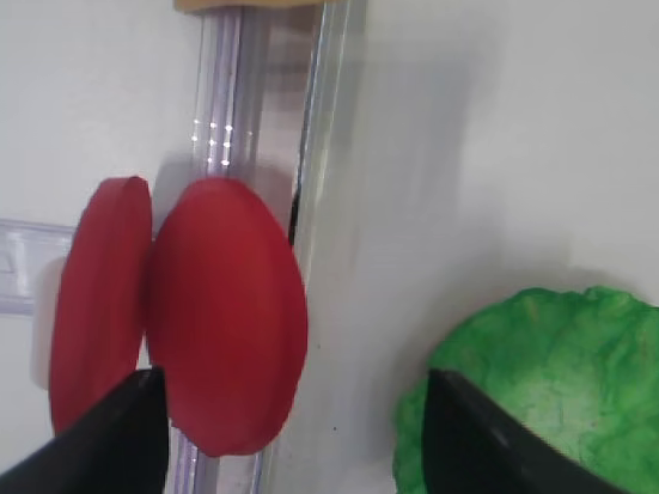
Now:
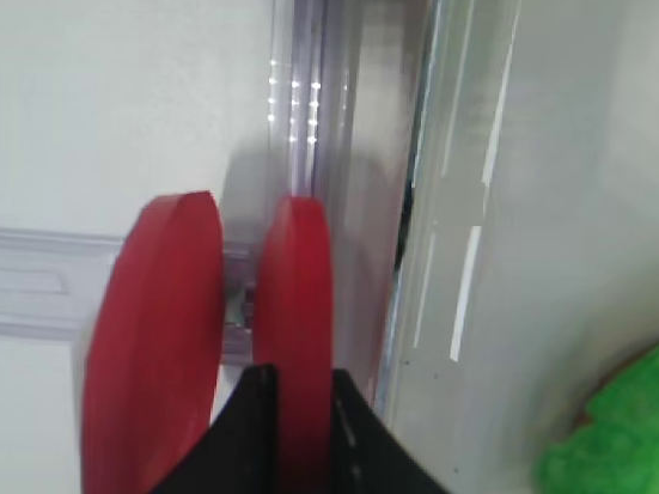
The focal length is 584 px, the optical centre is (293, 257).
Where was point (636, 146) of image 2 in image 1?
[457, 171]
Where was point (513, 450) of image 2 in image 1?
[378, 408]
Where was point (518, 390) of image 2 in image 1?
[381, 358]
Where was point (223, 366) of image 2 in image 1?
[146, 338]
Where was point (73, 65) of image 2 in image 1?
[36, 85]
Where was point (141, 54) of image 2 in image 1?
[93, 80]
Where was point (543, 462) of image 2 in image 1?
[397, 409]
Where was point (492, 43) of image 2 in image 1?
[356, 91]
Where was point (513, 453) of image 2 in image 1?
[379, 411]
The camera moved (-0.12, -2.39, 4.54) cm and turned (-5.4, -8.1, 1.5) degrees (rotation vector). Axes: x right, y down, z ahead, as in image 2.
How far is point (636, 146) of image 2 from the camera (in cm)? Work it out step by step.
In image 1: (457, 171)
Lens distortion: small
Without the rotation = (457, 171) rotated by (5.4, 8.1, -1.5) degrees = (551, 102)
Disparity in x = 551 - 636 = -85 px
Pixels from centre = 551 - 293 = 258 px
Depth = (focal length * move right - pixels from centre * move ahead) / disparity = (584 * (-0.12) - 258 * 4.54) / (-85) = (-70.08 - 1171.32) / (-85) = -1241.4 / (-85) = 14.6 cm
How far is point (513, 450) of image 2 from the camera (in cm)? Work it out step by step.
In image 1: (378, 408)
Lens distortion: small
Without the rotation = (378, 408) rotated by (5.4, 8.1, -1.5) degrees = (465, 351)
Disparity in y = 351 - 450 = -99 px
Pixels from centre = 351 - 257 = 94 px
Depth = (focal length * move down - pixels from centre * move ahead) / disparity = (584 * (-2.39) - 94 * 4.54) / (-99) = (-1395.76 - 426.76) / (-99) = -1822.52 / (-99) = 18.4 cm
